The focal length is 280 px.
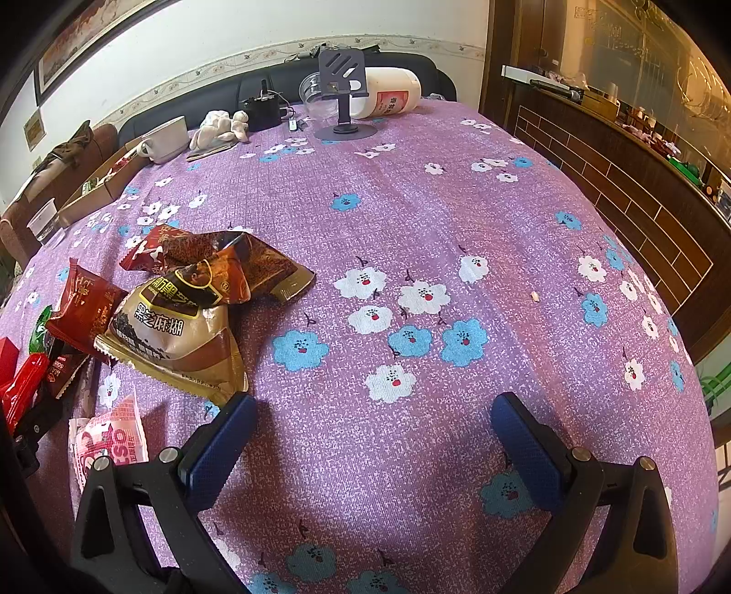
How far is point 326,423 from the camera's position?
10.9 cm

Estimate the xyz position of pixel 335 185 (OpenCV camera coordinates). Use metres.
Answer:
(-0.031, -0.108, 0.218)

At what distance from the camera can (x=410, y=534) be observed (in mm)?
79

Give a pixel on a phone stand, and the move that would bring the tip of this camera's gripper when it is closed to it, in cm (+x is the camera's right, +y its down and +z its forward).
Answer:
(343, 92), offset (-3.8, -31.6, 14.1)

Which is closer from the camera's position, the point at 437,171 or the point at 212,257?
the point at 212,257

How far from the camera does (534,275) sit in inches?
5.92

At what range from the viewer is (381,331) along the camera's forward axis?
0.14 metres

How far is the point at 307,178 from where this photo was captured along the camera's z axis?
0.749ft

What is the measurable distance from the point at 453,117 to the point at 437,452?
0.46 meters

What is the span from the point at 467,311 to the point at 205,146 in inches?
16.57

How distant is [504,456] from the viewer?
96mm

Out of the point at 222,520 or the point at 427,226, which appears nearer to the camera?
the point at 222,520

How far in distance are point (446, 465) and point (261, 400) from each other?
0.08 meters

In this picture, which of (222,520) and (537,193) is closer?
(222,520)

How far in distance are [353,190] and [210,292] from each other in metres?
0.15

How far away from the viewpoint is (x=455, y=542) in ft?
0.25

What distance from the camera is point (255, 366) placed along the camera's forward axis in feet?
0.41

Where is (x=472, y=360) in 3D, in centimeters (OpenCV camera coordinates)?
(4.6, 2.1, 12.4)
